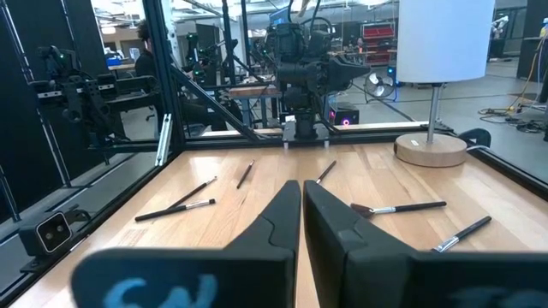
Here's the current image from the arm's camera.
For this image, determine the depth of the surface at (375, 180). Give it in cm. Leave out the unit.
54.2

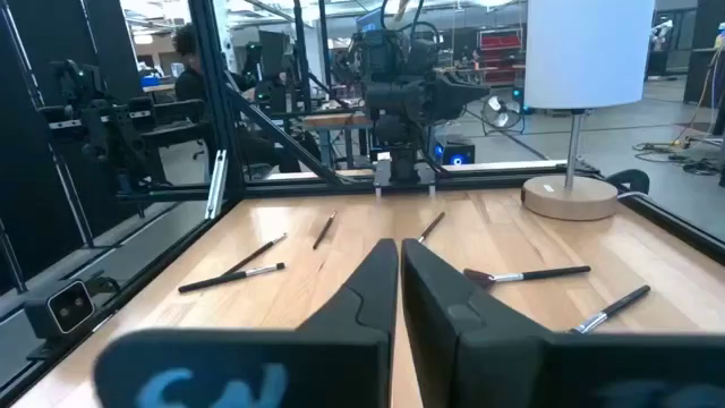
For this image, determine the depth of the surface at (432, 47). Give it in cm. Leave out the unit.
59.6

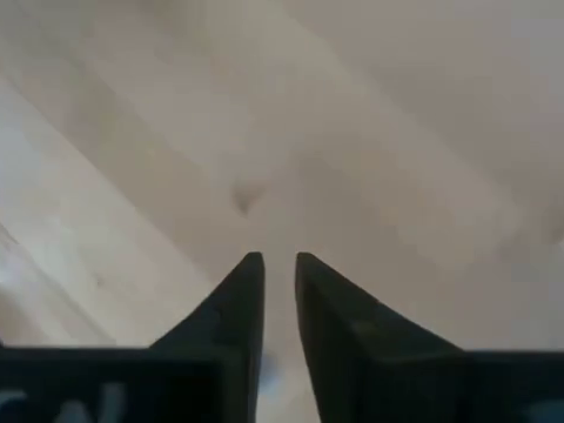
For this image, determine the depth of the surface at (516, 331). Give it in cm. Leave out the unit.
19.1

